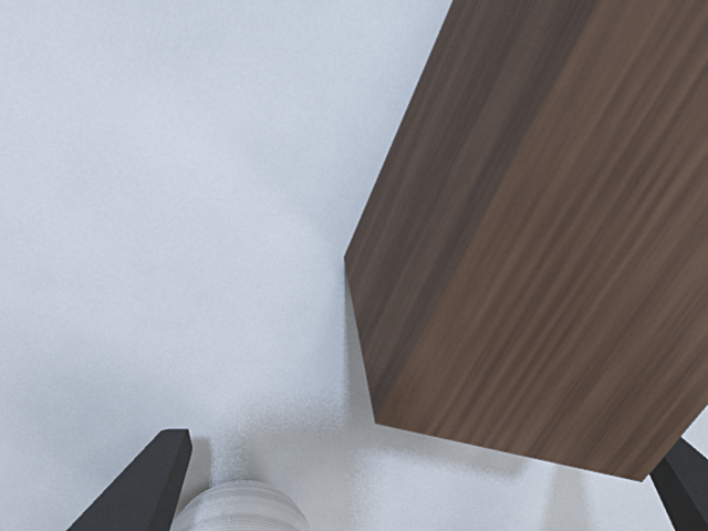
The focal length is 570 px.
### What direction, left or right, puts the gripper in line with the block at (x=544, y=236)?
Right.

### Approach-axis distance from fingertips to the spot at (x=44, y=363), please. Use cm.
About 1.9 centimeters.

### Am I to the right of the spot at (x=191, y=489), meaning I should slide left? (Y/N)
Y.

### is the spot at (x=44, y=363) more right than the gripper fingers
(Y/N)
N.

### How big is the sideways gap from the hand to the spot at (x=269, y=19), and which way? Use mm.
Left: 29 millimeters.

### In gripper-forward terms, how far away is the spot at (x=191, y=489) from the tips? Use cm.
About 2.1 centimeters.

